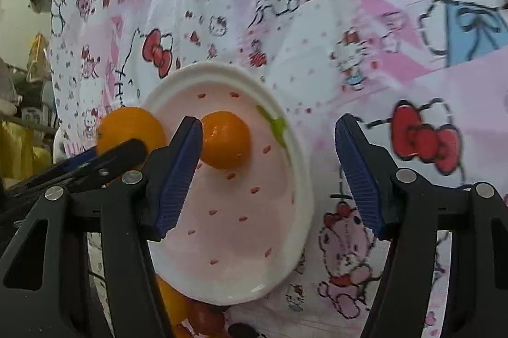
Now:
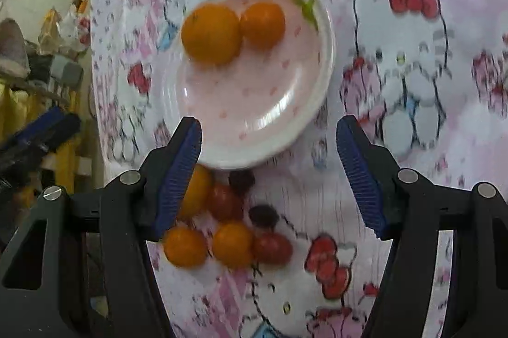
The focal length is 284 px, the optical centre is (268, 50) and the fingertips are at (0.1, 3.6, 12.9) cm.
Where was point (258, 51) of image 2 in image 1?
[221, 168]
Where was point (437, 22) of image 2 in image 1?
[454, 173]
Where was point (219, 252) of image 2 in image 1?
out of view
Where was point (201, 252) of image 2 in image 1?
out of view
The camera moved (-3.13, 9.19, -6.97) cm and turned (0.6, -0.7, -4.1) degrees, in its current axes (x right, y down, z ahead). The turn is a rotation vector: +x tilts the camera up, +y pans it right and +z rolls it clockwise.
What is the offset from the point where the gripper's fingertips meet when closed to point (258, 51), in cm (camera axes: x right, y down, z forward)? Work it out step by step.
Match in image 1: (221, 168)
Lens distortion: small
Corrected for the turn = (221, 168) rotated by (-0.6, 0.7, 4.1) degrees = (216, 168)
Parallax in y = 168 − 51 = 117 px
Pixels from centre = 168 − 50 = 118 px
Depth = (focal length × move down − pixels from centre × move ahead) / parallax = (284 × 9.19 − 118 × (-6.97)) / 117 = (2609.96 − (-822.46)) / 117 = 3432.42 / 117 = 29.3 cm
Right of the camera = (x − centre x) × depth / focal length = (258 − 268) × 29.3 / 284 = -1.0 cm
Down from the camera = (y − centre y) × depth / focal length = (51 − 50) × 29.3 / 284 = 0.1 cm
Offset = (right, down, depth) − fingertips = (-1.0, 0.1, 29.3) − (0.1, 3.6, 12.9) = (-1.1, -3.5, 16.4) cm
Between the fingers? no
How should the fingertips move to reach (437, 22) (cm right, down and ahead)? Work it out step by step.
Match in image 1: (454, 173)
Lens distortion: too large to triangulate
Depth by eye ≈ 18.1 cm
Right of the camera ≈ 12.4 cm
Down from the camera ≈ -2.0 cm
Offset = (right, down, depth) − fingertips = (12.4, -2.0, 18.1) − (0.1, 3.6, 12.9) = (12.3, -5.6, 5.2) cm
Between the fingers? no
